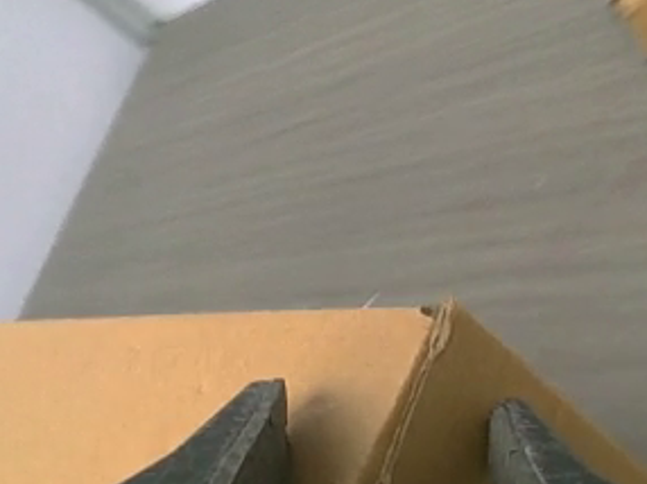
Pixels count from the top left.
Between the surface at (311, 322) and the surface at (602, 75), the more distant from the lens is the surface at (602, 75).
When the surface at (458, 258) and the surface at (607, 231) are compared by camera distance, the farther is the surface at (458, 258).
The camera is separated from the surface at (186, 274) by 59 cm.
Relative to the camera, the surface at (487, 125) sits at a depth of 45 cm.
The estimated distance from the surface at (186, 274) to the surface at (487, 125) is 24 cm.
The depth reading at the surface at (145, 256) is 65 cm.
